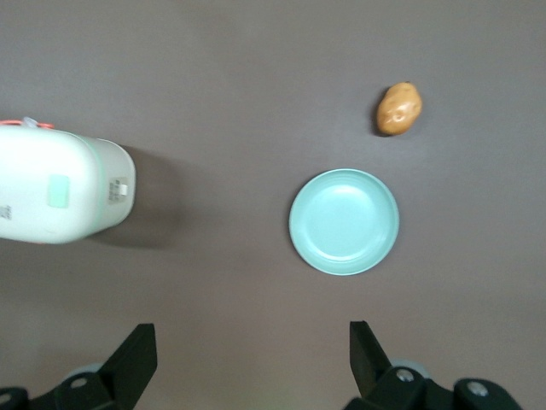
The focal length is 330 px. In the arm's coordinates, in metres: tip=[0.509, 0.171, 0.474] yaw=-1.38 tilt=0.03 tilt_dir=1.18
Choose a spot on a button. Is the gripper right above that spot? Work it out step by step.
Button: pixel (59, 190)
Spot straight below the gripper: (279, 205)
Offset right in the picture ≈ -0.294 m
Offset up in the picture ≈ 0.048 m
Picture right, in the arm's axes = (cos(yaw), sin(yaw)) = (cos(-1.38), sin(-1.38)) = (0.190, -0.982)
Picture up, in the arm's axes = (-sin(yaw), cos(yaw)) = (0.982, 0.190)
Move = offset right × picture right + offset up × picture up = -0.294 × (0.190, -0.982) + 0.048 × (0.982, 0.190) = (-0.009, 0.298) m
New position = tip + move = (0.509, 0.171) + (-0.009, 0.298) = (0.500, 0.469) m
Distance to move = √((-0.009)² + 0.298²) = 0.298 m
Lined up (within 0.02 m)? 0.298 ≥ 0.02, so no
